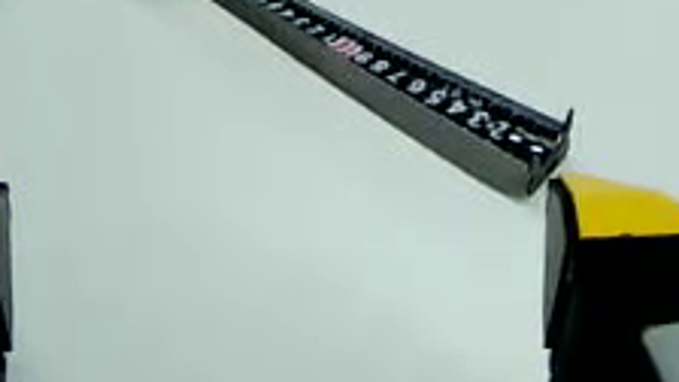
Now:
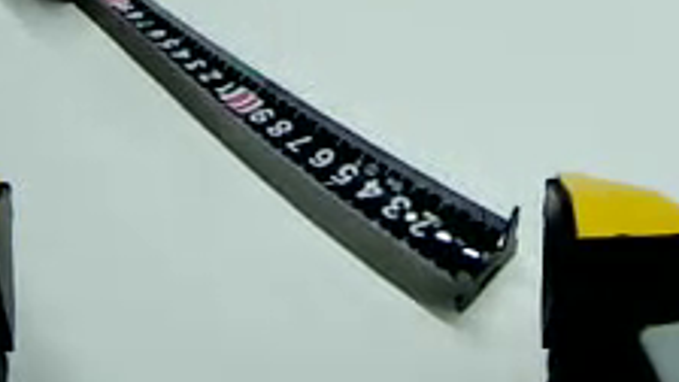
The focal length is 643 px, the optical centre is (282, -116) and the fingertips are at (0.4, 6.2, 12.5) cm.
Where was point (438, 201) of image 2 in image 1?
[512, 115]
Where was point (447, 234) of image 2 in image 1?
[518, 136]
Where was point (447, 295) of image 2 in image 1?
[521, 181]
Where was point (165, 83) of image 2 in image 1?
[275, 39]
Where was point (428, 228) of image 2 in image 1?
[505, 132]
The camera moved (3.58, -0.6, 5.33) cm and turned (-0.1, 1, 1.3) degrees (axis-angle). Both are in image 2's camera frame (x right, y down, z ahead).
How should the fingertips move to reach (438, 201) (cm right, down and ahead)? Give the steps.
Match in image 1: (512, 115)
Lens distortion: too large to triangulate
Depth by eye: about 15.2 cm
Right of the camera: about 4.1 cm
Down from the camera: about 8.4 cm
Offset = (right, down, depth) - fingertips = (4.1, 8.4, 15.2) - (0.4, 6.2, 12.5) = (3.7, 2.2, 2.7) cm
Between the fingers? no
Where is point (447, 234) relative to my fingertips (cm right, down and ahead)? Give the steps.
Match in image 1: (518, 136)
Lens distortion: too large to triangulate
Depth by eye: about 14.1 cm
Right of the camera: about 4.2 cm
Down from the camera: about 8.8 cm
Offset = (right, down, depth) - fingertips = (4.2, 8.8, 14.1) - (0.4, 6.2, 12.5) = (3.8, 2.6, 1.6) cm
Between the fingers? no
